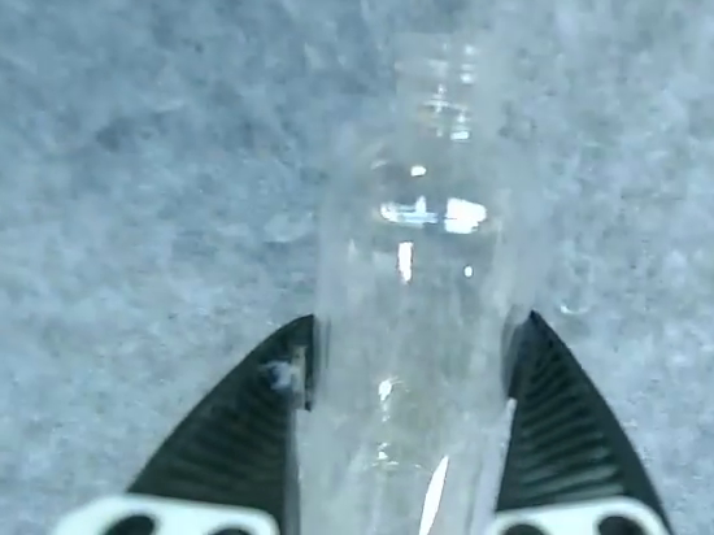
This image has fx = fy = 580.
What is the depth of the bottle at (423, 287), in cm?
12.6
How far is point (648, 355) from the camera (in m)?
0.135
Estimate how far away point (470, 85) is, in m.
0.114
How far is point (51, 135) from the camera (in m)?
0.120
